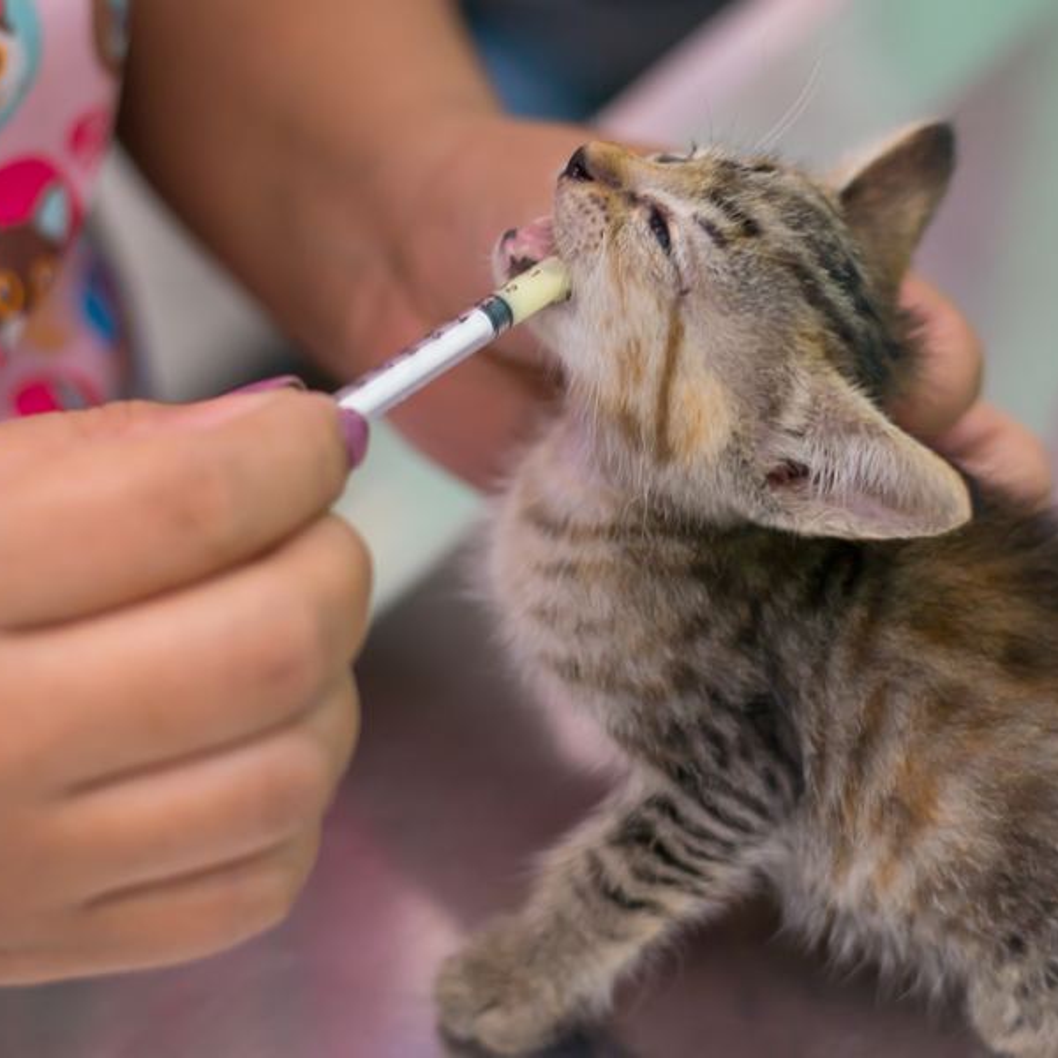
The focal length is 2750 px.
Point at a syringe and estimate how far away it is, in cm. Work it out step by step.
Pixel: (457, 339)
Endpoints: (344, 409), (565, 268)
Span in the image = sqrt((565 - 344)^2 + (409 - 268)^2) = 262 px
Real span ≈ 3.7 cm
Distance = focal length * real span / span in the image = 2750 * 3.7 / 262 = 38.8 cm
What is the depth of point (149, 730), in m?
0.34
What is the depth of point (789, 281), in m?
0.44
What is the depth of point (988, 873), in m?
0.42
